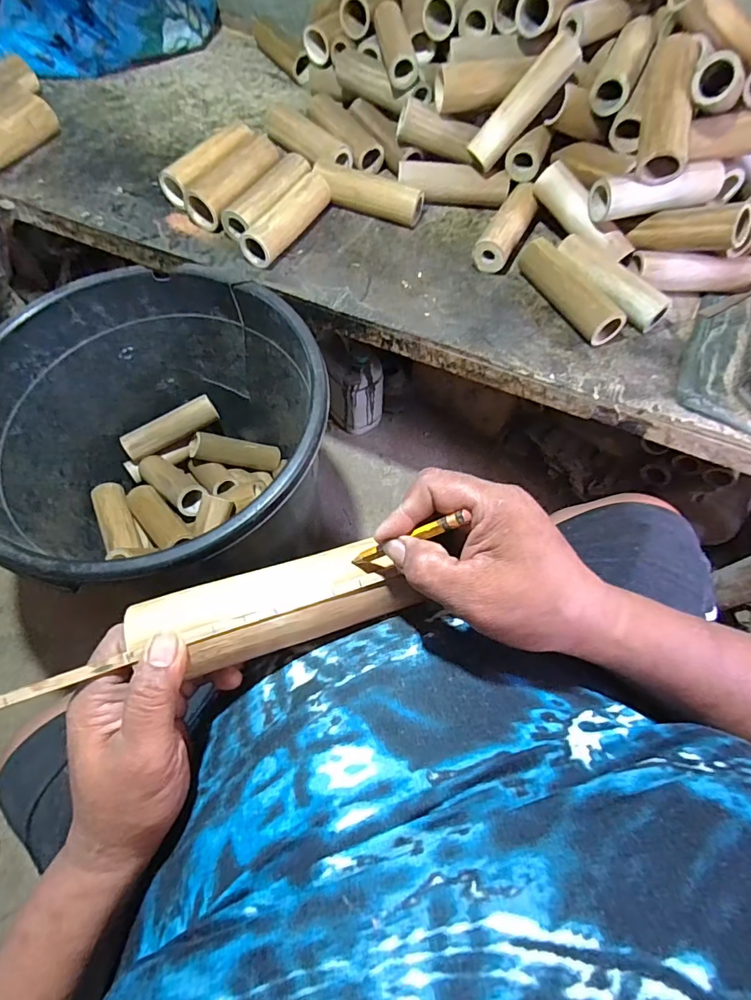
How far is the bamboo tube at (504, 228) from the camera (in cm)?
75.2
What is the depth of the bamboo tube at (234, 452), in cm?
99.2
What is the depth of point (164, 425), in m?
0.901
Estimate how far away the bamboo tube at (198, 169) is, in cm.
80.0
